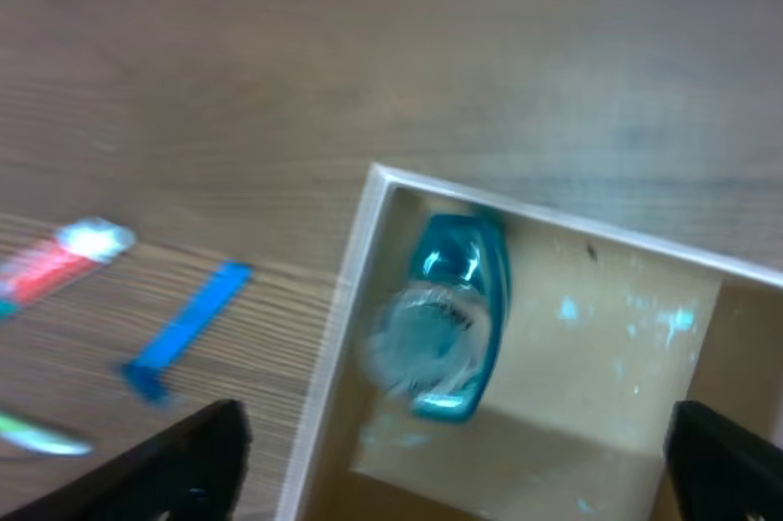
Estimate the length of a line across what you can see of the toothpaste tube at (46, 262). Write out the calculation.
Real span ≈ 3.3 cm
Edges: (35, 243), (59, 286)
Span in pixels = √((59 - 35)² + (286 - 243)²) = 49 px
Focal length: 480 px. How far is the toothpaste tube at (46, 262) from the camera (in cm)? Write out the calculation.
Depth = focal length × real span / span in pixels = 480 × 3.3 / 49 = 32.3 cm
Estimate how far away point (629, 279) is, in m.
0.278
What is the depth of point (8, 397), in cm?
33.0
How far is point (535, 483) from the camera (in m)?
0.289
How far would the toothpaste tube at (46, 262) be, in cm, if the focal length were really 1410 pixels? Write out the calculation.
Depth = focal length × real span / span in pixels = 1410 × 3.3 / 49 = 95.0 cm
